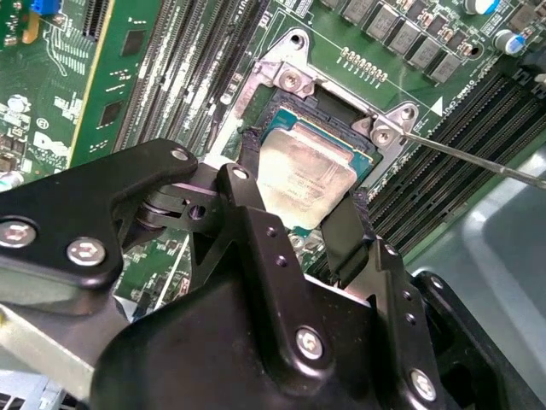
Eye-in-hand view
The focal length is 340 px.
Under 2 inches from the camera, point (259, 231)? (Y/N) N
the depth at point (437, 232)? 7.0 inches
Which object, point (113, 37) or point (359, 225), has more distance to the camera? point (359, 225)
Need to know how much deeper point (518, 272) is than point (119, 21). 1.5 inches
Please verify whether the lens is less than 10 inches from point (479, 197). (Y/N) Y
